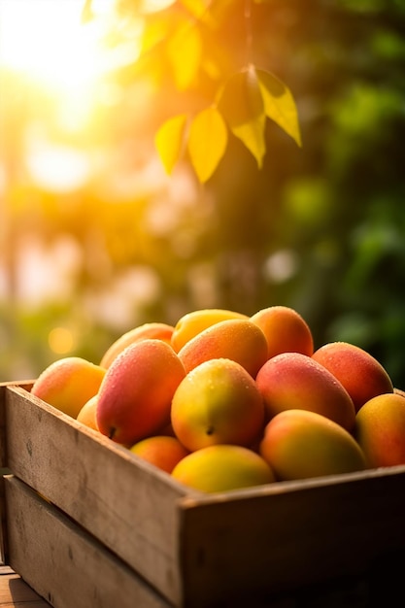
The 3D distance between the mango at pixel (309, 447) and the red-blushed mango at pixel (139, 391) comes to 19 cm.
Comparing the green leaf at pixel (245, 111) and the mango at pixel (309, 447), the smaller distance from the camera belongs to the mango.
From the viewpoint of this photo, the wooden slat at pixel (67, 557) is 145 cm away.
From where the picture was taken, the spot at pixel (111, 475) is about 132 cm away.
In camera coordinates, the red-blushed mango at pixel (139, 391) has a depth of 139 cm.
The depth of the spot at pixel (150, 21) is 176 cm.
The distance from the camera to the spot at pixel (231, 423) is 132 cm.
